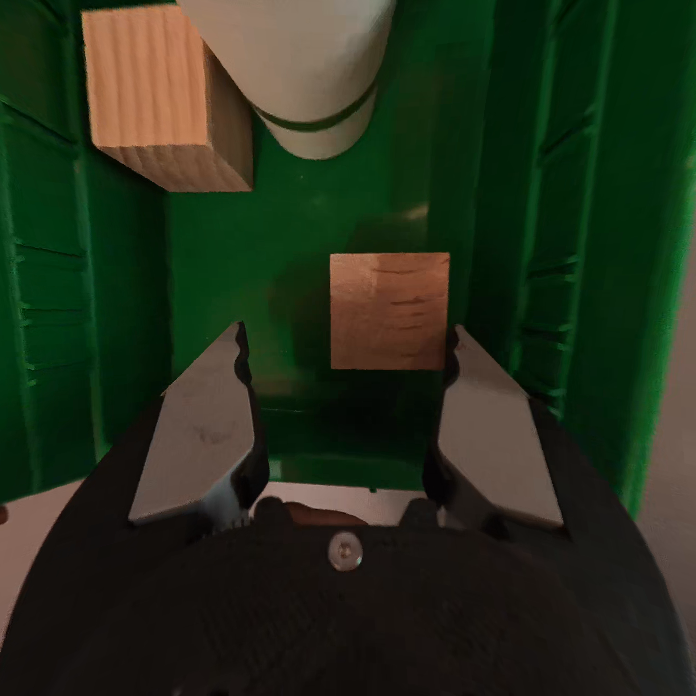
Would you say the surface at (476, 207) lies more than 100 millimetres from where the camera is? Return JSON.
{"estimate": true}
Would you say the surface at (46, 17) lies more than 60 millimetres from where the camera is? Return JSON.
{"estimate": true}
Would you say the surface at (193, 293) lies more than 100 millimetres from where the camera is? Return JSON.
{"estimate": true}
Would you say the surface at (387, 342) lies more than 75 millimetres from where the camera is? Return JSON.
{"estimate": true}
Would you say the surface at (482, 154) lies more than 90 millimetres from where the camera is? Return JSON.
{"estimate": true}
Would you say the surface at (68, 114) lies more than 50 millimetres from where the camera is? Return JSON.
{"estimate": true}
